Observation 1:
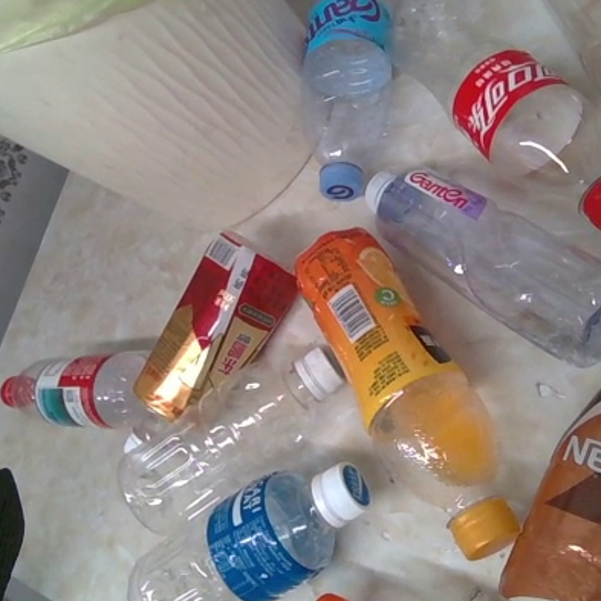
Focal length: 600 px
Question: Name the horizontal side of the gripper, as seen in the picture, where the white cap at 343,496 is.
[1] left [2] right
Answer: [2]

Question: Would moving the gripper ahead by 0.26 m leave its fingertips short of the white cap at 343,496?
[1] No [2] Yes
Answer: [1]

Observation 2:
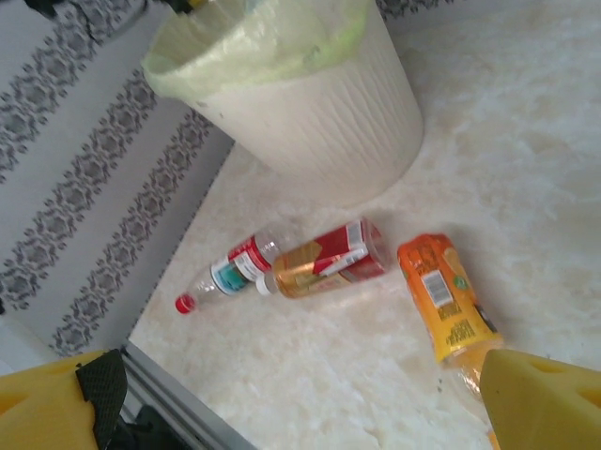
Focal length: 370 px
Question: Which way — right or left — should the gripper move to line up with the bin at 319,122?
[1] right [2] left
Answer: [1]

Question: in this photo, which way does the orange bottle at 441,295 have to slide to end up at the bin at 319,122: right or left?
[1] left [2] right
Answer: [1]

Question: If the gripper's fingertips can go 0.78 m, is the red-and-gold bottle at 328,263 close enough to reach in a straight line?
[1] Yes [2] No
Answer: [1]

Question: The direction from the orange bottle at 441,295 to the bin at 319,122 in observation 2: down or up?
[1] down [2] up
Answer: [2]

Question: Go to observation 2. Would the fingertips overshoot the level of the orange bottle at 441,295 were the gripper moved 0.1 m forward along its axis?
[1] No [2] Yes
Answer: [1]

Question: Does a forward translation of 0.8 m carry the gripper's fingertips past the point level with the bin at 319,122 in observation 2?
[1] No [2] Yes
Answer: [2]

